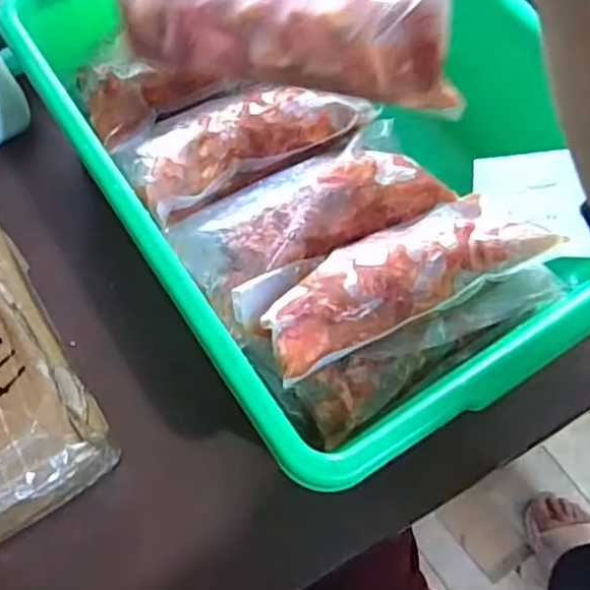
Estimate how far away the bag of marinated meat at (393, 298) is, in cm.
39.0
